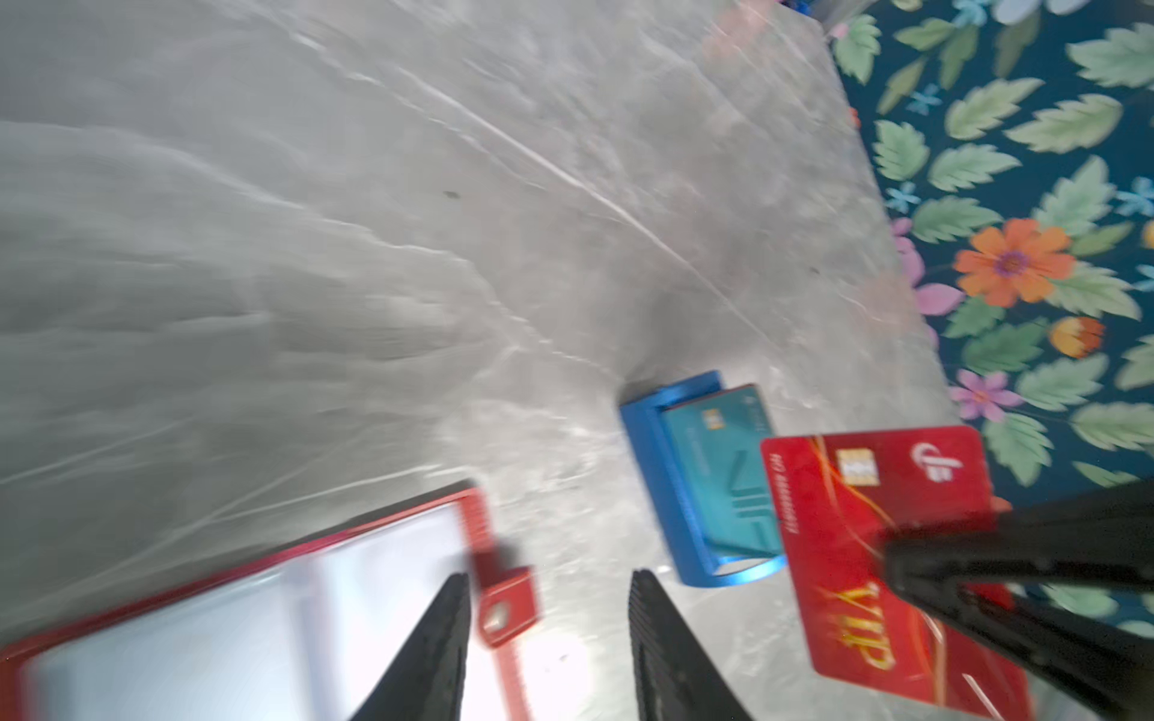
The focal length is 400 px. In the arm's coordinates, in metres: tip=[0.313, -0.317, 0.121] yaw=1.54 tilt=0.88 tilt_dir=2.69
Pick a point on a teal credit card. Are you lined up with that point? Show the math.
Teal credit card: at (719, 481)
Where the gripper would land, going straight down: (553, 595)
Offset right in the picture ≈ 0.135 m
Offset up in the picture ≈ 0.029 m
Picture right, in the arm's axes = (cos(yaw), sin(yaw)) = (cos(1.54), sin(1.54)) = (0.031, 1.000)
Picture up, in the arm's axes = (-sin(yaw), cos(yaw)) = (-1.000, 0.031)
Move = offset right · picture right + offset up · picture up = 0.135 · (0.031, 1.000) + 0.029 · (-1.000, 0.031) = (-0.025, 0.136) m
Target = tip + move = (0.313, -0.317) + (-0.025, 0.136) = (0.288, -0.181) m
Length of the move = √((-0.025)² + 0.136²) = 0.138 m
Lined up (within 0.02 m)? 0.138 ≥ 0.02, so no
